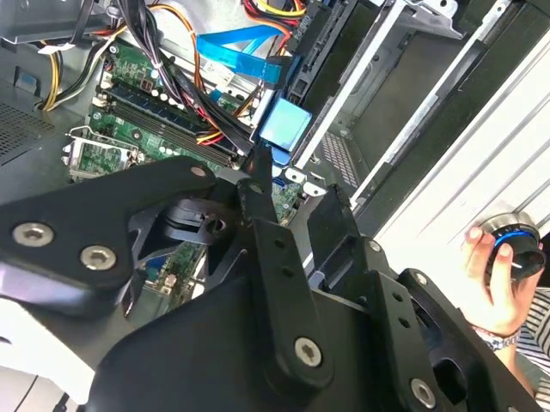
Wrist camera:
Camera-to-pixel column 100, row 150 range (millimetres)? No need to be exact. 371 mm
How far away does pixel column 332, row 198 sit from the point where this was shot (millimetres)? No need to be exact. 142 mm
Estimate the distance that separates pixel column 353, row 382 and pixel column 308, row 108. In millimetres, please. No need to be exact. 164 mm
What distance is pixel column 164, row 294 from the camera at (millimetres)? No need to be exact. 430 mm
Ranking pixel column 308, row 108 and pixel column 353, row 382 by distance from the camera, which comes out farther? pixel column 308, row 108
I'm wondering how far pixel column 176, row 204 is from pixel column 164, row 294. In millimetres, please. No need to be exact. 370 mm
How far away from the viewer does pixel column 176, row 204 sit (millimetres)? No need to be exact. 96 mm
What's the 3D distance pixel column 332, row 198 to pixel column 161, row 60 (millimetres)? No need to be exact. 198 mm
